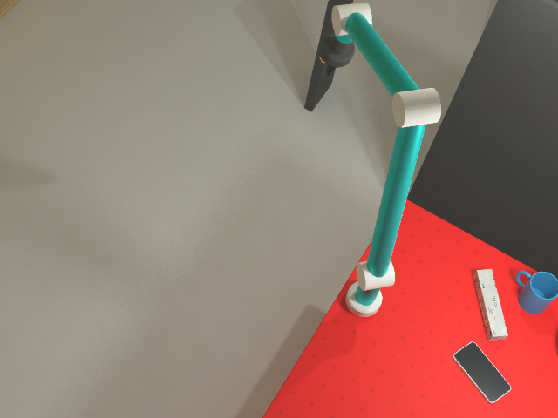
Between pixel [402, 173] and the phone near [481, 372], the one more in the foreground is pixel [402, 173].
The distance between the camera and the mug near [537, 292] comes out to 2.52 meters.
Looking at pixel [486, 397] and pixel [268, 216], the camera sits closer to pixel [486, 397].
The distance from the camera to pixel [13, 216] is 3.20 meters.
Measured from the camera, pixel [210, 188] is 3.35 meters away.
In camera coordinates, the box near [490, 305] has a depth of 2.45 meters.
